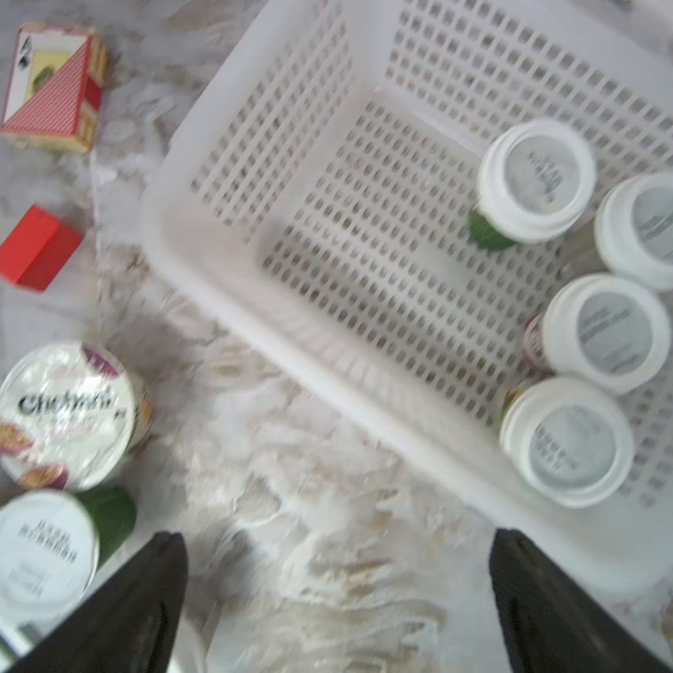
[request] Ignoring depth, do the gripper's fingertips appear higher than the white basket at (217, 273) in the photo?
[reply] No
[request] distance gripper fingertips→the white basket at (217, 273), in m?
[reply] About 0.172 m
